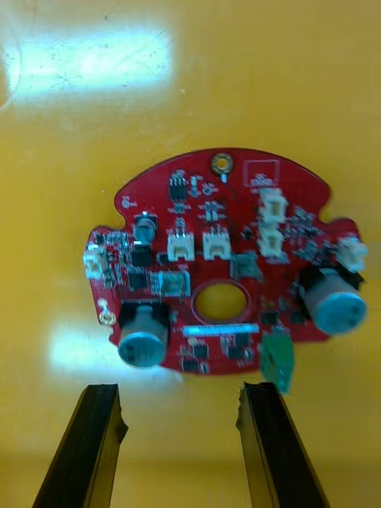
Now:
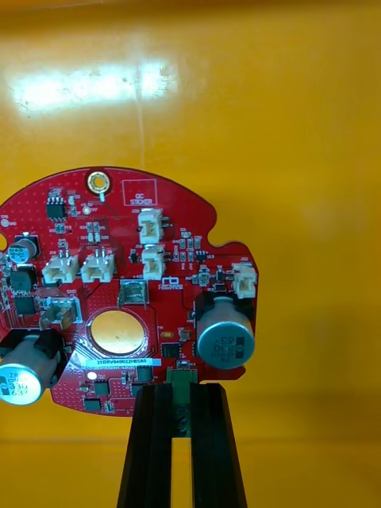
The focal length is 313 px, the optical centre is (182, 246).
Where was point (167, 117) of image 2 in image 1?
[344, 29]
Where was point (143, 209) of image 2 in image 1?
moved
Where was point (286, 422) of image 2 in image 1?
out of view
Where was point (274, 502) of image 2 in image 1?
out of view
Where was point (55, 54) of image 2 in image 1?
out of view
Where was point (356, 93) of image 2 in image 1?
out of view
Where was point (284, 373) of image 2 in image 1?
out of view
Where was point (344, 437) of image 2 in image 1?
out of view
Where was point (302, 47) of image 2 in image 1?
out of view
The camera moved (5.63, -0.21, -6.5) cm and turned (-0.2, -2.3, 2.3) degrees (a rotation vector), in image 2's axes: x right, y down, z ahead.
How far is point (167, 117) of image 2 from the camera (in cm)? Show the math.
In image 1: (344, 29)
Lens distortion: small
Without the rotation = (344, 29) rotated by (0.2, 2.3, -2.3) degrees = (352, 16)
Parallax in x = 352 - 167 = 185 px
Pixels from centre = 352 - 182 = 170 px
Depth = (focal length · move right - pixels from centre · move ahead) / parallax = (313 · 5.63 - 170 · (-6.5)) / 185 = (1762.19 - (-1105)) / 185 = 2867.19 / 185 = 15.5 cm
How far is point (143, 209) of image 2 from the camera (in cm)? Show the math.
In image 1: it moved, so can't triangulate
Depth by eye ≈ 10.0 cm
